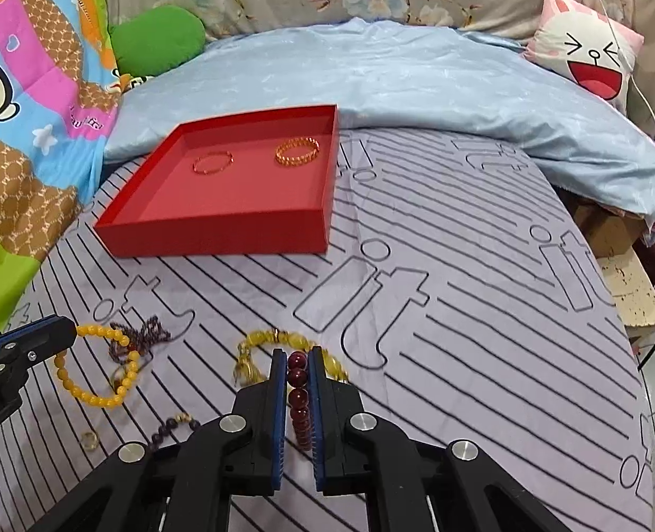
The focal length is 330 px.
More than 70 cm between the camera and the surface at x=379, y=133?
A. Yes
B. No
B.
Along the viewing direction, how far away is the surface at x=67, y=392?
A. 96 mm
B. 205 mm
B.
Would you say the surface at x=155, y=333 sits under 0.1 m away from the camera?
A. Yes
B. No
B.
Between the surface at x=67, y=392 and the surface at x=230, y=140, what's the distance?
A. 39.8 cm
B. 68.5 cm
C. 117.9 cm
A.
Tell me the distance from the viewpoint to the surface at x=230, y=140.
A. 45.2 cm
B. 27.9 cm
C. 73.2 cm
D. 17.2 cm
A.
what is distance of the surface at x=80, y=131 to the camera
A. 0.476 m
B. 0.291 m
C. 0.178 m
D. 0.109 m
A.
